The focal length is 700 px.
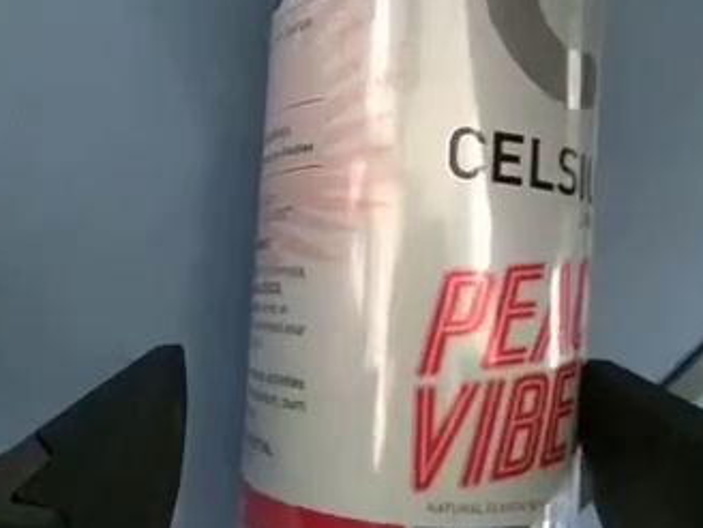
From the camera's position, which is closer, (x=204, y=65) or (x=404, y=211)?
(x=404, y=211)

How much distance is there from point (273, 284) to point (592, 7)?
58 mm

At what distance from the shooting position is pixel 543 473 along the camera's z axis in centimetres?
9.1

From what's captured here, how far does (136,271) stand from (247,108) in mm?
36

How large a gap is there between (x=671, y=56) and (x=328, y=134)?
11.5 centimetres

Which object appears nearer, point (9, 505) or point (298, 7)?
point (9, 505)

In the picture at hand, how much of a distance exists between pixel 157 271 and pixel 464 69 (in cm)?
6.2

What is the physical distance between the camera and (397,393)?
8.7cm

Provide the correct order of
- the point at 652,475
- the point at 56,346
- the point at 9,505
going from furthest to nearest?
1. the point at 56,346
2. the point at 652,475
3. the point at 9,505

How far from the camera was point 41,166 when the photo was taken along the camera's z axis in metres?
0.111

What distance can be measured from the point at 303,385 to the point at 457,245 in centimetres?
2.7

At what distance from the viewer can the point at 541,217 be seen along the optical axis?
91 millimetres

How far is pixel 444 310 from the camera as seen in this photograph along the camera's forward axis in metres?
0.087

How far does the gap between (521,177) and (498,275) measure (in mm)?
13

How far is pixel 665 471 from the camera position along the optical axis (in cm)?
8.3

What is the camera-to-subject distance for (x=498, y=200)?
0.089 metres

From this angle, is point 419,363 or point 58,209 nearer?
point 419,363

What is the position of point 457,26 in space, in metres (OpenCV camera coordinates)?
(0.013, -0.029, 0.088)

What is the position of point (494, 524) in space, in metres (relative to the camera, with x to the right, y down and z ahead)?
(0.018, 0.033, 0.088)

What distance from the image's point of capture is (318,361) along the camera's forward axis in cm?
9.0

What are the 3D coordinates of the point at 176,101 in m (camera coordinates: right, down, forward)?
(-0.030, -0.028, 0.121)

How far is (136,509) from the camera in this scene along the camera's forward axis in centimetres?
7.9

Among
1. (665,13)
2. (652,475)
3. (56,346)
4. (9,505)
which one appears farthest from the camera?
(665,13)
